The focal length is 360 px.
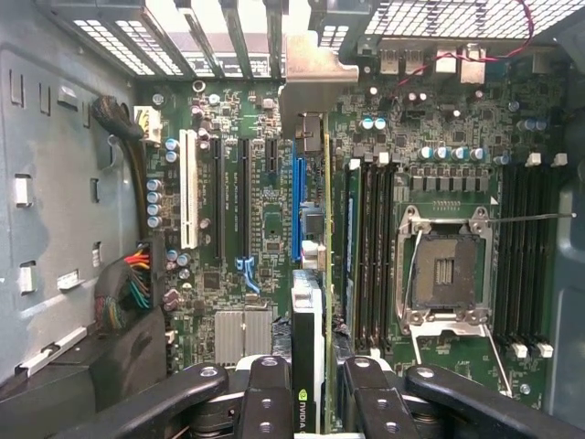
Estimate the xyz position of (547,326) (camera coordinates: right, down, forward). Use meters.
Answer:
(0.206, 0.083, 0.287)

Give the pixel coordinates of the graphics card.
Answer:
[326, 273]

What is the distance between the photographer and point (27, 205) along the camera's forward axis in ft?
0.513

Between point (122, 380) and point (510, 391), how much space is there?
295mm

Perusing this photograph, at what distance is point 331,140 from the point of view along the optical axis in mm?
271

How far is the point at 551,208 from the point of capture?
0.925ft

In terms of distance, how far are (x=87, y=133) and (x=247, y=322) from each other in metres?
0.171

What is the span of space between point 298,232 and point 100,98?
15.7cm

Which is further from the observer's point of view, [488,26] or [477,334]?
[477,334]

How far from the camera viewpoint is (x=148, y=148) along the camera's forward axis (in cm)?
26.9

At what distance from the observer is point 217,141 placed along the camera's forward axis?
0.877 ft

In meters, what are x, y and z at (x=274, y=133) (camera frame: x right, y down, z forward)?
(-0.013, -0.068, 0.272)

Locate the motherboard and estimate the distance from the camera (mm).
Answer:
(256, 229), 278 mm

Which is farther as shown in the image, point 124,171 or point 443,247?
point 443,247

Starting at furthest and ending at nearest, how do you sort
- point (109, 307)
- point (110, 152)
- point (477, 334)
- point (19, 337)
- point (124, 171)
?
point (477, 334), point (124, 171), point (110, 152), point (109, 307), point (19, 337)

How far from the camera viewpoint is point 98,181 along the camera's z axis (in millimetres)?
217

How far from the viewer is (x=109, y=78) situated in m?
0.227

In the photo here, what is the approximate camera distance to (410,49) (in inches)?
9.86

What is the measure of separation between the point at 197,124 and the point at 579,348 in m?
0.330
